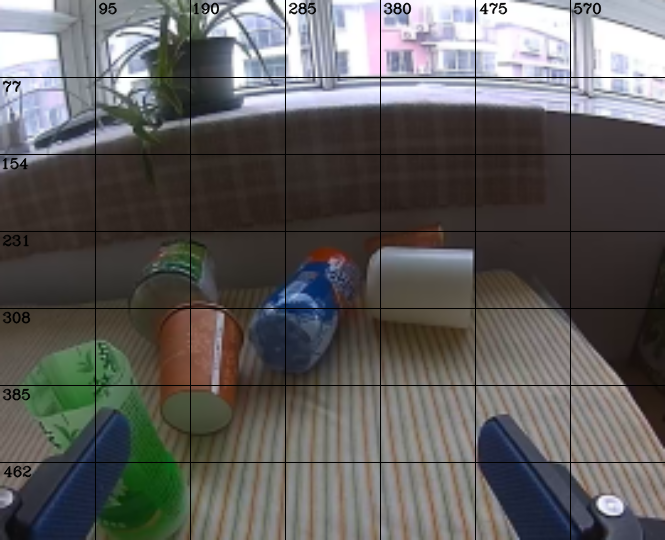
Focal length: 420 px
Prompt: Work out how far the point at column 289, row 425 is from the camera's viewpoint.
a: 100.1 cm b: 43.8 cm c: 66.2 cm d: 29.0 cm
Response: d

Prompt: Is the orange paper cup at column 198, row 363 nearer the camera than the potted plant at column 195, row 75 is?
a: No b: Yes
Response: b

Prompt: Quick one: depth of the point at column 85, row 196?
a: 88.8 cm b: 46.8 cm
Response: b

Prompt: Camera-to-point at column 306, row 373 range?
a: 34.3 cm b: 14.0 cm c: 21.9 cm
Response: a

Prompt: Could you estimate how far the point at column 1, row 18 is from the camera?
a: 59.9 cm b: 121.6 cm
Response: a

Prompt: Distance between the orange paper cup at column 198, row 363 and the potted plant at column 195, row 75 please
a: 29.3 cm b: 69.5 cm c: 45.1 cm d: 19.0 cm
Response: c

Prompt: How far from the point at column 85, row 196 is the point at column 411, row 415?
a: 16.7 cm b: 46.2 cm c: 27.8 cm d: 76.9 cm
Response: b

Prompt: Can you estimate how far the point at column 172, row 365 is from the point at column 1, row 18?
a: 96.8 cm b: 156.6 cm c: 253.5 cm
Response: a

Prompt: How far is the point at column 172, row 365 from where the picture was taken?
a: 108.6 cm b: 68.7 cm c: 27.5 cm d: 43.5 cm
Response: c

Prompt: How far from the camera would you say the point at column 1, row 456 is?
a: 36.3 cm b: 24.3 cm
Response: b

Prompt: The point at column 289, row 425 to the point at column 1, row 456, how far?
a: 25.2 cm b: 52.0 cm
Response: a

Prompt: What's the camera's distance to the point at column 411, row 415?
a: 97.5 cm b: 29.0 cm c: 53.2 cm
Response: b

